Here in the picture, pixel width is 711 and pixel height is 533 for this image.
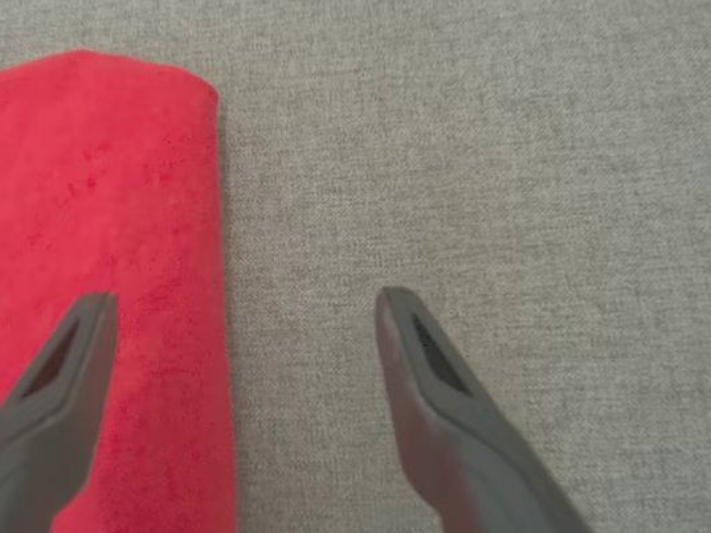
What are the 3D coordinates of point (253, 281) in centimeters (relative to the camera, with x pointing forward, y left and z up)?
(16.3, 2.7, -0.4)

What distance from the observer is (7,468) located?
70 mm

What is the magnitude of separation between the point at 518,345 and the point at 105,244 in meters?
0.098

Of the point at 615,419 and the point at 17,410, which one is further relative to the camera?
the point at 615,419

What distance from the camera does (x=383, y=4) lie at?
185 mm

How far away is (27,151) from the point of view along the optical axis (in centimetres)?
14.4

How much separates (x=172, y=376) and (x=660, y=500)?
11.1cm

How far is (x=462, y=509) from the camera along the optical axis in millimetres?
76

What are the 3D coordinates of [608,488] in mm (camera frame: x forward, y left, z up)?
(149, -55, -49)

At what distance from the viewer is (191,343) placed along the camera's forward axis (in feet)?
0.471

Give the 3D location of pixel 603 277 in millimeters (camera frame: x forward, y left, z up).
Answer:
(160, -57, -3)

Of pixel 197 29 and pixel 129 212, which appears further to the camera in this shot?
pixel 197 29

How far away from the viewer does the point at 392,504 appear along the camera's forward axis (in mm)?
149

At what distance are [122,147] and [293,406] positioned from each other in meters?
0.074

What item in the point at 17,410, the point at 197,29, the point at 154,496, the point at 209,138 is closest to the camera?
the point at 17,410

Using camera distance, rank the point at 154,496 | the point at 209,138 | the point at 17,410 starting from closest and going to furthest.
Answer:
1. the point at 17,410
2. the point at 154,496
3. the point at 209,138

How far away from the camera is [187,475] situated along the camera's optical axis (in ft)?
0.451

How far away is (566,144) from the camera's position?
0.556 ft

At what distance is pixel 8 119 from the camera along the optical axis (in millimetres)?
146

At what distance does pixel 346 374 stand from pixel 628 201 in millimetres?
79

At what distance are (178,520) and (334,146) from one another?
0.101 meters

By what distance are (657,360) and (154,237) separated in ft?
0.386

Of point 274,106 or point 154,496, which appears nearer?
point 154,496
